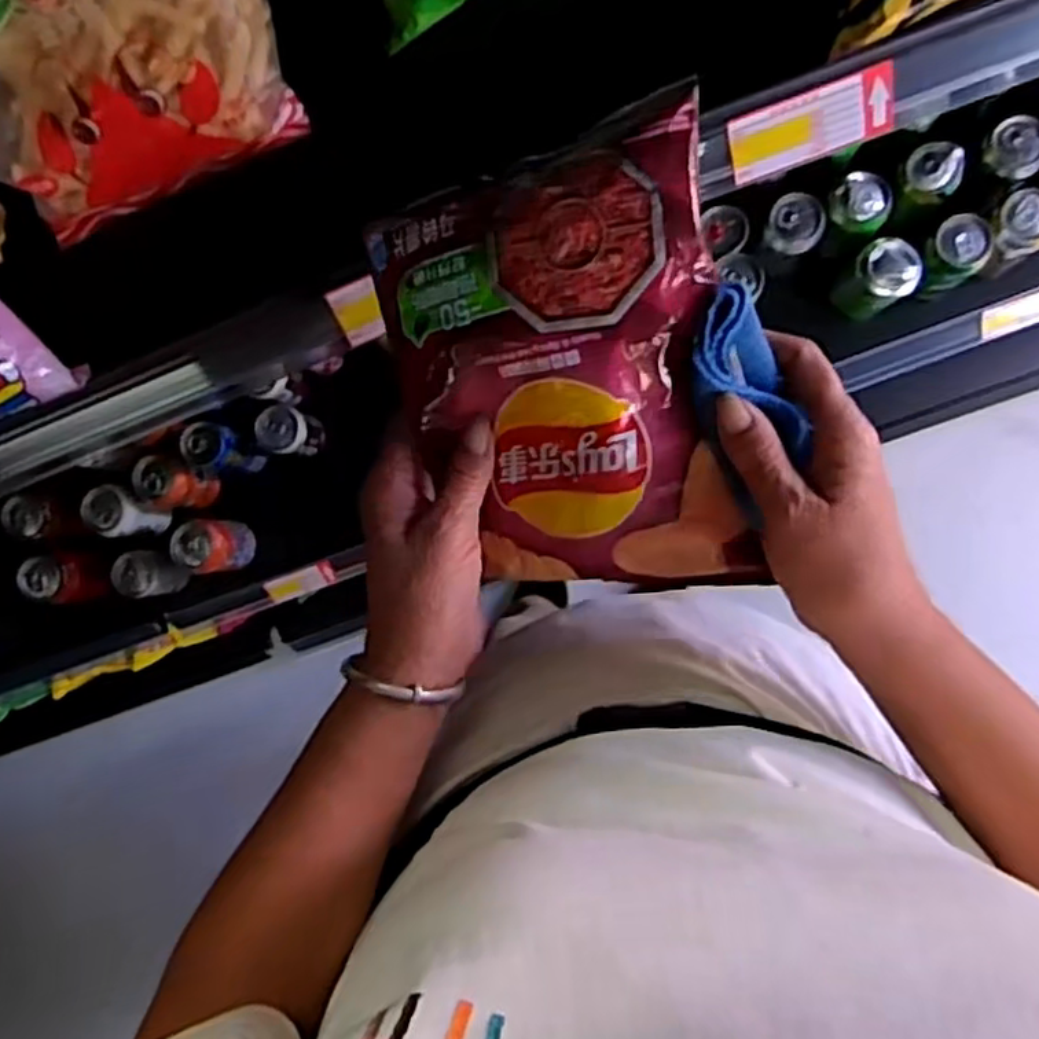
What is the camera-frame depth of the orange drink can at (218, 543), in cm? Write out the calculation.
Opposite edges: (168, 546), (257, 546)
Actual size across the view: about 10.8 cm
Size in the image = 257 - 168 = 89 px
Focal length: about 870 px
Distance from the camera = focal length * actual size / size in the image = 870 * 10.8 / 89 = 105.6 cm
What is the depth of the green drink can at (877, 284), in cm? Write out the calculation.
Opposite edges: (910, 243), (850, 318)
Actual size across the view: about 10.6 cm
Size in the image = sqrt((910 - 850)^2 + (318 - 243)^2) = 96 px
Distance from the camera = focal length * actual size / size in the image = 870 * 10.6 / 96 = 96.1 cm
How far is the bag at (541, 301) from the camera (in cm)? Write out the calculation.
Opposite edges: (681, 80), (751, 579)
Actual size across the view: about 23.8 cm
Size in the image = sqrt((751 - 681)^2 + (579 - 80)^2) = 504 px
Distance from the camera = focal length * actual size / size in the image = 870 * 23.8 / 504 = 41.1 cm
